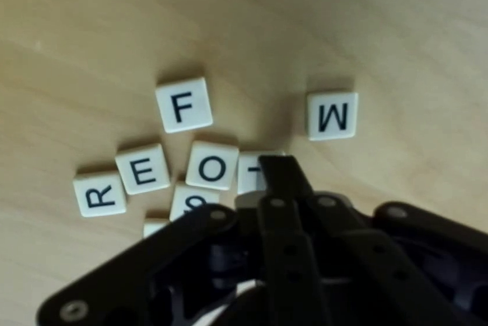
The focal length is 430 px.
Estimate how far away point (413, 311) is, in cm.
7.6
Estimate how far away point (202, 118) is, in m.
0.163
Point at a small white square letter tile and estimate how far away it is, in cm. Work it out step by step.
Location: (333, 106)
Opposite edges: (307, 116), (357, 116)
Size in the image = 357 - 307 = 50 px
Real size ≈ 1.9 cm
Depth = focal length * real size / size in the image = 430 * 1.9 / 50 = 16.3 cm
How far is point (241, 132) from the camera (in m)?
0.170
